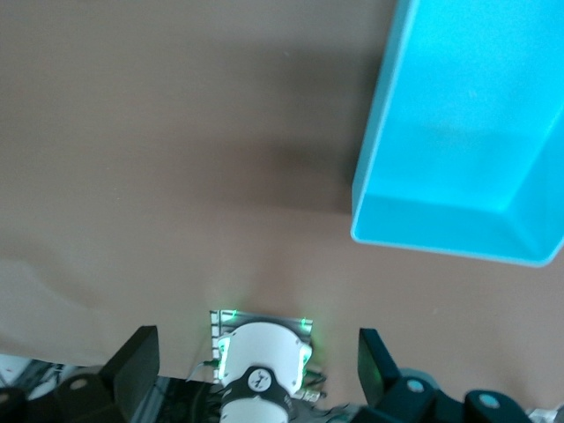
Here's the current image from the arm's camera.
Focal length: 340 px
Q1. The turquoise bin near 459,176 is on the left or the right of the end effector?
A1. Looks like right.

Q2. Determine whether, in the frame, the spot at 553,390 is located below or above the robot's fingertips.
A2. The spot at 553,390 appears below the robot's fingertips in the frame.

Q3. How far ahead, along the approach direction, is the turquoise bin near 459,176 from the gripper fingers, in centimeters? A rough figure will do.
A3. Looks like 30 centimeters.

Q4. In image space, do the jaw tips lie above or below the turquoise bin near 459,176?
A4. In the image, the jaw tips are below the turquoise bin near 459,176.

